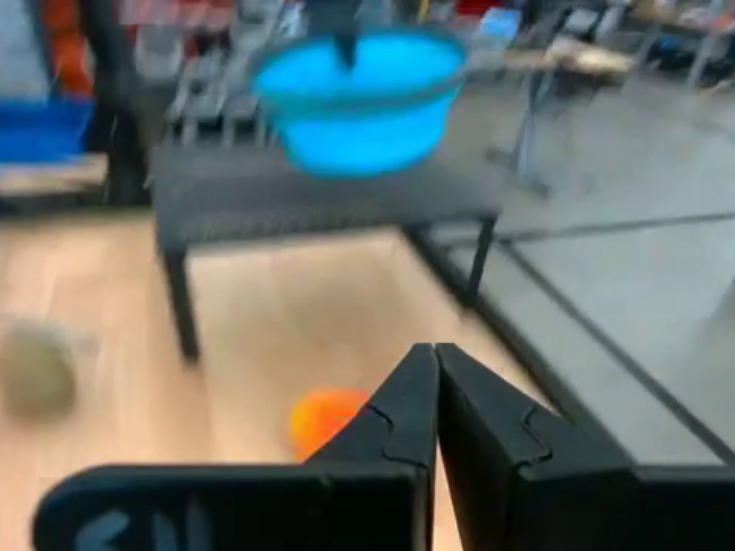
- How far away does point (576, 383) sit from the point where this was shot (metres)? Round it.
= 1.69
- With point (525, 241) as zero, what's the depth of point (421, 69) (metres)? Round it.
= -2.02
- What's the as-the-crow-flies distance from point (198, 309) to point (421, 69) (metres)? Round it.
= 0.33
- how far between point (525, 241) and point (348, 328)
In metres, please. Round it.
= 2.13
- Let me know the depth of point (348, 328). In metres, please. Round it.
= 0.53
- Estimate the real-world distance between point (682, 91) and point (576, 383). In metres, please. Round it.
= 5.06
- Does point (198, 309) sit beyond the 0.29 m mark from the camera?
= yes
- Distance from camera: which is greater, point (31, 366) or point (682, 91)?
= point (682, 91)
